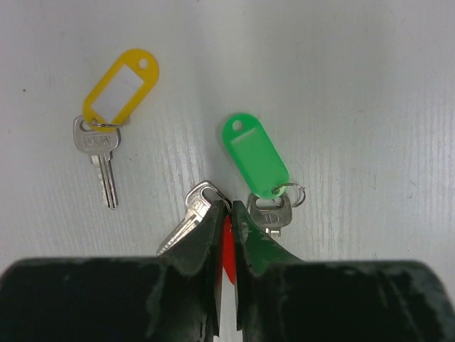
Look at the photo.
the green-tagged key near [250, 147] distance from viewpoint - 15 centimetres.
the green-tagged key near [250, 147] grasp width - 2 centimetres.
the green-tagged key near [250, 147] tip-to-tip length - 5 centimetres.
